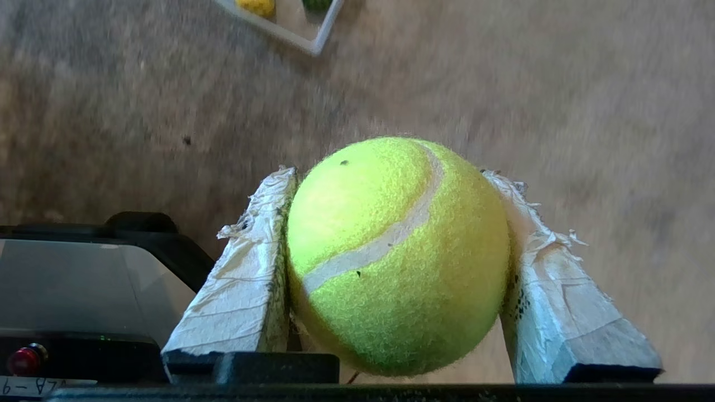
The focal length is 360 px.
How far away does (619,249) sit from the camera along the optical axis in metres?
0.603

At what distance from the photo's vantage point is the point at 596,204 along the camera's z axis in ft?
1.960

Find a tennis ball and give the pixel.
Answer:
(396, 257)

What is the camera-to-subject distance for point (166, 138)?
1.943 feet

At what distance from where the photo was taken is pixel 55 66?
58.5 cm

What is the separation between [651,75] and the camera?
22.90 inches

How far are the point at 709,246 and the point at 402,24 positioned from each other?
0.641 meters

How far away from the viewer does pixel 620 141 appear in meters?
0.589

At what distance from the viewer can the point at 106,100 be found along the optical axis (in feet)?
1.930

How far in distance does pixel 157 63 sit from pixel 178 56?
38 millimetres

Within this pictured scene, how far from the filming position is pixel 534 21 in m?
0.577

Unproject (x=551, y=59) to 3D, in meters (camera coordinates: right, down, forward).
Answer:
(0.316, -0.236, 0.581)

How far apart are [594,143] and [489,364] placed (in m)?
0.424

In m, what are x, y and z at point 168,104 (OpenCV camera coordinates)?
(-0.312, -0.164, 0.588)

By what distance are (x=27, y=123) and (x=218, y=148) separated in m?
0.321
